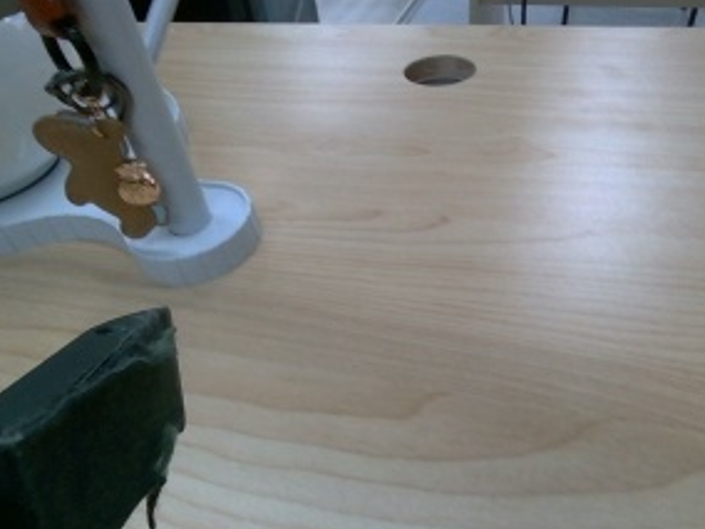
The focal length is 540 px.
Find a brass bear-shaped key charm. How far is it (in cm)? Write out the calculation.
Location: (110, 182)
Edge pixels: (68, 112), (139, 237)
Apparent size = sqrt((139 - 68)^2 + (237 - 112)^2) = 144 px
Actual size: about 5.3 cm
Distance from the camera = focal length * actual size / apparent size = 540 * 5.3 / 144 = 19.9 cm
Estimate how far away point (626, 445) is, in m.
0.169
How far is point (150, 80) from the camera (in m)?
0.198
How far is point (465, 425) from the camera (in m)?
0.177
